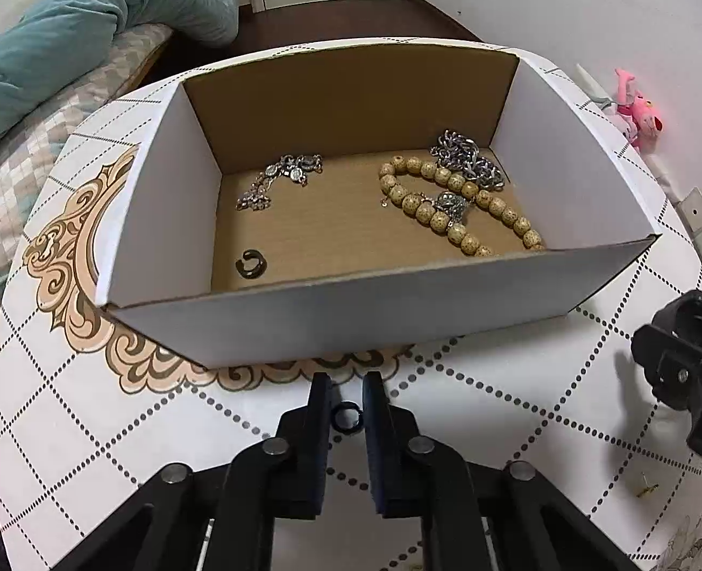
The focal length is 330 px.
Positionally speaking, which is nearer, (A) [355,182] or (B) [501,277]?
(B) [501,277]

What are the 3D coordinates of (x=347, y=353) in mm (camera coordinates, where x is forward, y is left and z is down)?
(133, 1, 28)

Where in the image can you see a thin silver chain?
(297, 174)

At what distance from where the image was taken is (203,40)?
28.26 inches

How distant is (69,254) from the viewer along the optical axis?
16.2cm

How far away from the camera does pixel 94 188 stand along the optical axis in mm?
188

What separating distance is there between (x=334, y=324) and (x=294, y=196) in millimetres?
95

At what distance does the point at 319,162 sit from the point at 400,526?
181 millimetres

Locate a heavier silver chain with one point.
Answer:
(470, 159)

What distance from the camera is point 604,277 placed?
99 millimetres

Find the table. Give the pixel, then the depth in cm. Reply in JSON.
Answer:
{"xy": [530, 387], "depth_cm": 12.4}

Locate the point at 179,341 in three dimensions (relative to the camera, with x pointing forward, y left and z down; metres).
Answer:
(0.095, 0.055, 0.018)

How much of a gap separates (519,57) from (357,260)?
139 mm

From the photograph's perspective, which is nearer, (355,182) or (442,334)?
(442,334)

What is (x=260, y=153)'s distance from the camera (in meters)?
0.169

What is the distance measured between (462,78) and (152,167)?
0.150 meters

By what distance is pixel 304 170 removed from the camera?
17.5 centimetres

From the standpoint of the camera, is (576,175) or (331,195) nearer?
(576,175)

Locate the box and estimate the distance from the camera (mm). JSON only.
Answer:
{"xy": [341, 317], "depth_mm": 93}

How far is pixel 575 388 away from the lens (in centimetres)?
12.2

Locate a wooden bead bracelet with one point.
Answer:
(454, 210)

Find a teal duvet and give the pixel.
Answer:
[45,64]

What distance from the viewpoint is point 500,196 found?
166 mm
